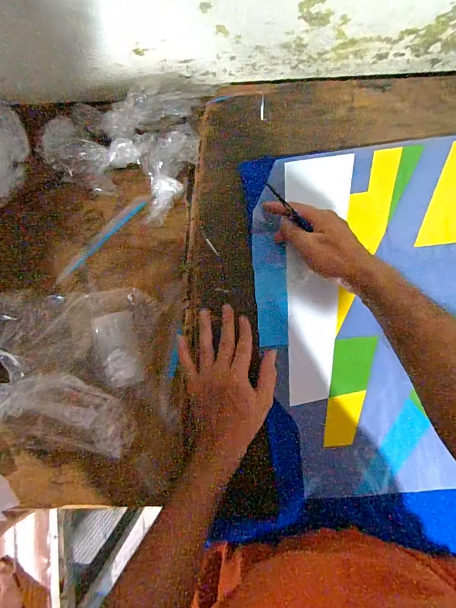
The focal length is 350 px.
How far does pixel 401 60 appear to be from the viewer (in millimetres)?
460

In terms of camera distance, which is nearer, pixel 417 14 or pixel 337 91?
pixel 417 14

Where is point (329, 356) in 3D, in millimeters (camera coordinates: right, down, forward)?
(134, 68, 456)

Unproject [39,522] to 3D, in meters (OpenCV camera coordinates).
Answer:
(-0.403, 0.467, 0.741)

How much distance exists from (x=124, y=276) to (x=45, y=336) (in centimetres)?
13.3

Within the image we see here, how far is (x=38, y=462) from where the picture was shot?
0.492m

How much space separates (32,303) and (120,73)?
33.0 centimetres

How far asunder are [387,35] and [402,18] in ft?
0.083

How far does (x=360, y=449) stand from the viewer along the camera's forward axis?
1.472 ft

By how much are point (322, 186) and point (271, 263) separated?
125 mm

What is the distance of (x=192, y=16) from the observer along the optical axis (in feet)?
1.264

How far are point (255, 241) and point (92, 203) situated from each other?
0.851 feet

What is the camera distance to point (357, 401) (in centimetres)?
44.9

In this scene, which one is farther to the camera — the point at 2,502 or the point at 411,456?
the point at 2,502

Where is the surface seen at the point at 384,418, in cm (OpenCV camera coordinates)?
(20.0, 14.6, 44.3)

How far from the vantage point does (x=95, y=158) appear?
1.543 ft

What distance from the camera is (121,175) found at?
19.46 inches

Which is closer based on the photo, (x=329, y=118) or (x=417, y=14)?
(x=417, y=14)

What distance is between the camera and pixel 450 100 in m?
0.447

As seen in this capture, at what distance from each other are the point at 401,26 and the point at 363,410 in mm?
463

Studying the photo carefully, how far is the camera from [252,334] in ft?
1.487
